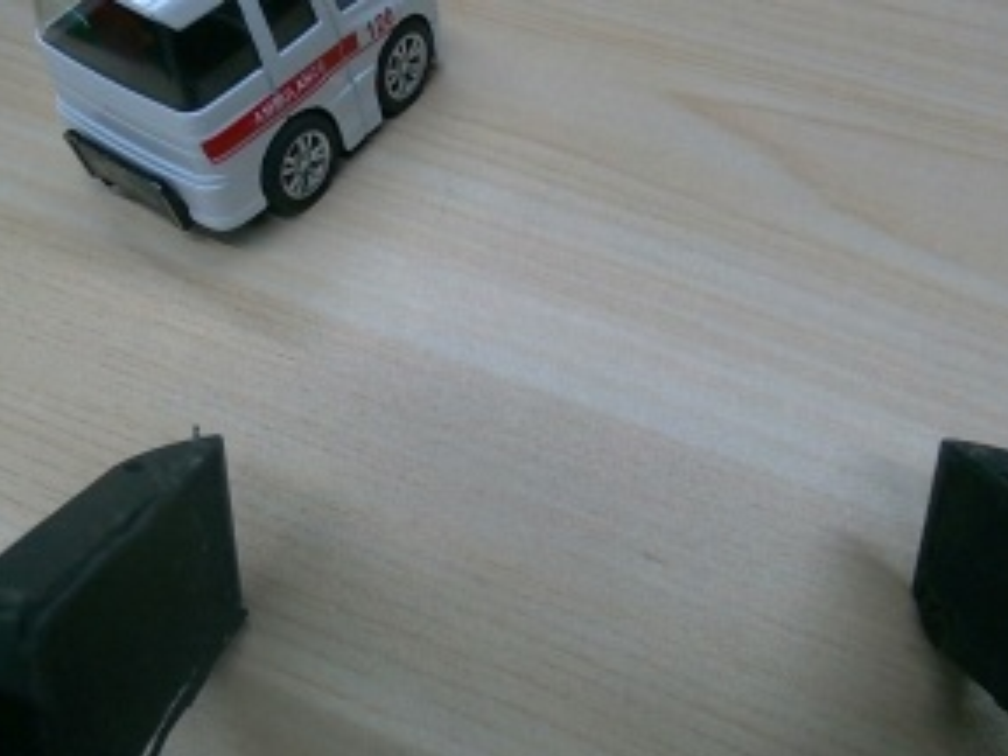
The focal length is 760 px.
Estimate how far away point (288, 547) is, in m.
0.102
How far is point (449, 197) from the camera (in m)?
0.132
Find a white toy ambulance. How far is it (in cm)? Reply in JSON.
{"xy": [222, 92], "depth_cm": 10.8}
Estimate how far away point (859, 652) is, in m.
0.095
